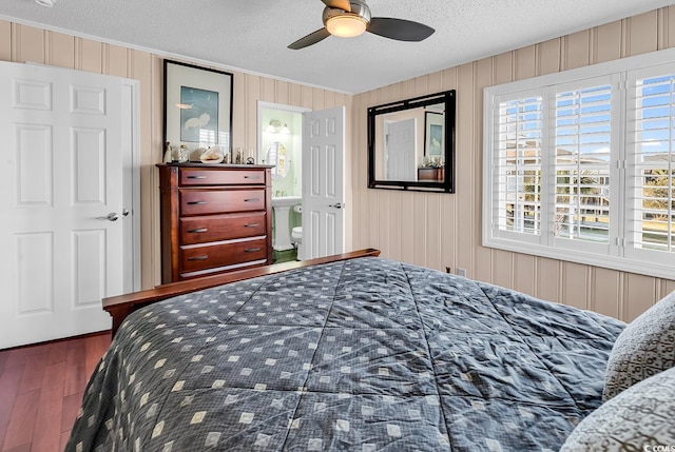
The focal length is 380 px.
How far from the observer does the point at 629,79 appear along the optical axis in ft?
9.09

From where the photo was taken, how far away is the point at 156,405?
0.91 m

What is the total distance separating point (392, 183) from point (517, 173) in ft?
5.14

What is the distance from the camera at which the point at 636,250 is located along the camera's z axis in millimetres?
2789

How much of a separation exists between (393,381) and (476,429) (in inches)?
8.8

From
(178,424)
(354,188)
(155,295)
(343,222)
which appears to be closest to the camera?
(178,424)

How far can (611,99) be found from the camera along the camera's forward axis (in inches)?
112

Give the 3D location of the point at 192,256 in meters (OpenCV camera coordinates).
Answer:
(-1.29, 0.27, 3.41)

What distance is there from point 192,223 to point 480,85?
3.02 meters

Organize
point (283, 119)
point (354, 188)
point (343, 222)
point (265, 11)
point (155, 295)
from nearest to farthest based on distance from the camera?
1. point (155, 295)
2. point (265, 11)
3. point (343, 222)
4. point (354, 188)
5. point (283, 119)

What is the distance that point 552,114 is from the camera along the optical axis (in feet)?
10.5

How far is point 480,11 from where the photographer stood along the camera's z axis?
8.94 feet

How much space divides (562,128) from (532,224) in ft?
2.77

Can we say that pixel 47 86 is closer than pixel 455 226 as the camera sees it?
Yes

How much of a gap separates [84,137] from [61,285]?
120cm

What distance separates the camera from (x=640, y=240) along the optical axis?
277 centimetres

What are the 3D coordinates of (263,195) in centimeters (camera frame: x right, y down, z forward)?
(-75, -31, 390)

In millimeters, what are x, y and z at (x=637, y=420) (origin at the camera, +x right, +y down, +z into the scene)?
(405, 264, 519)

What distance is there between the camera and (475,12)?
108 inches

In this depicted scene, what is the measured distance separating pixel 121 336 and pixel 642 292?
130 inches

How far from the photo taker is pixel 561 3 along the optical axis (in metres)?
2.60

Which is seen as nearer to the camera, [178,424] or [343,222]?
[178,424]

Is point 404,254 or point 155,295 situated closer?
point 155,295
